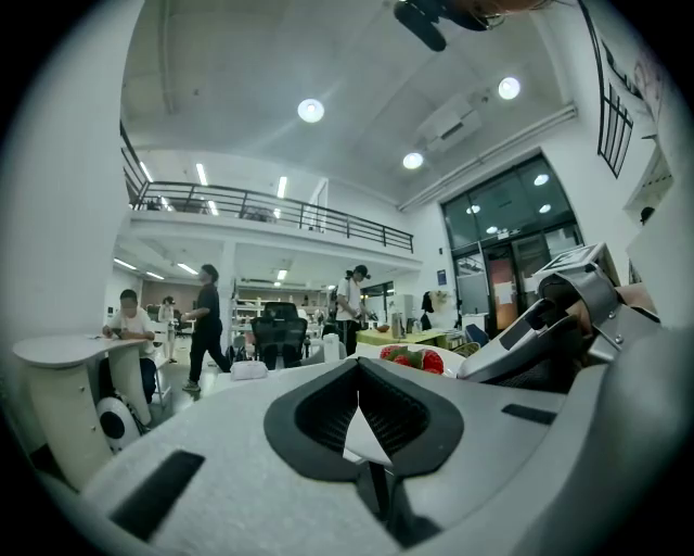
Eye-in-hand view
The surface at <256, 249> and the surface at <396, 226>: which is further from the camera? surface at <396, 226>
Depth estimate for the surface at <363, 165>, please. Give it in metres. Digits only. 4.49
Tell me the distance from the viewpoint to the surface at <316, 203>. Give it in metres. Digits only. 5.12
which of the surface at <267, 373> and the surface at <309, 151> does the camera see from farther away surface at <309, 151>
Are the camera and the surface at <254, 173> separated by more than 3 m? yep
